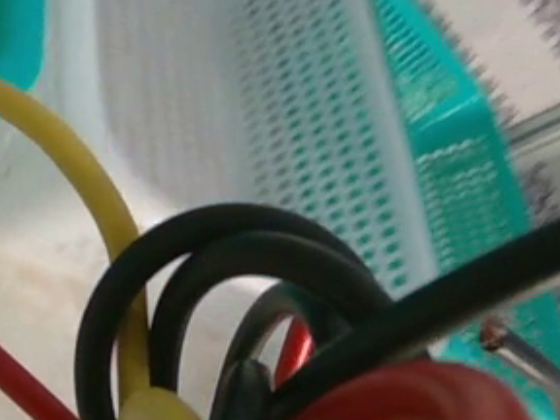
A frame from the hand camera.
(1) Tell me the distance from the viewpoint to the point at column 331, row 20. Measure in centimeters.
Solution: 52.8 cm
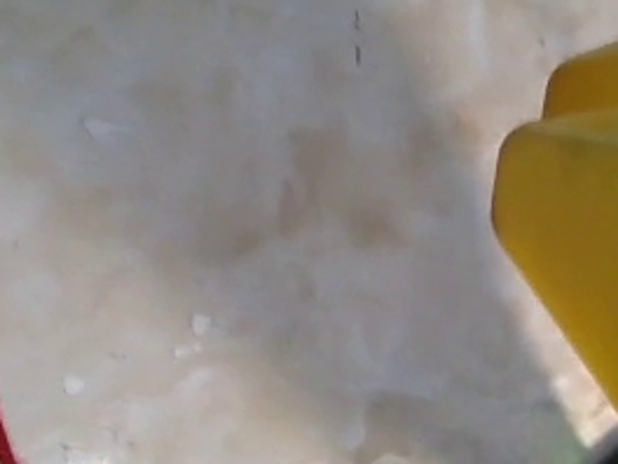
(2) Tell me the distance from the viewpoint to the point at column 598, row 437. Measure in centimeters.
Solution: 45.5 cm
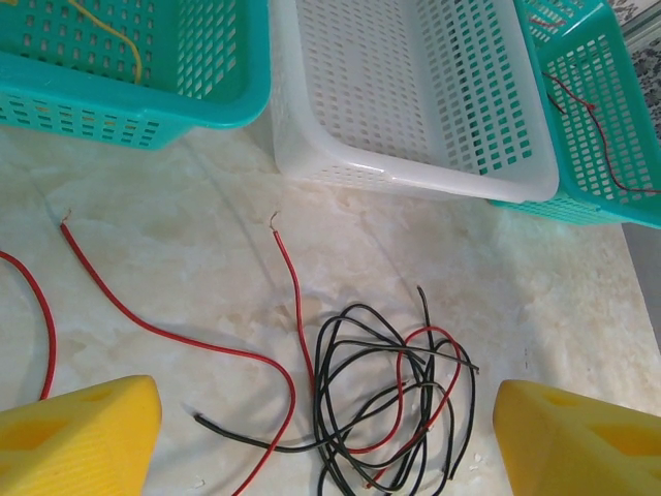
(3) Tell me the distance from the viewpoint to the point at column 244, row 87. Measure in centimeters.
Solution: 21.2 cm
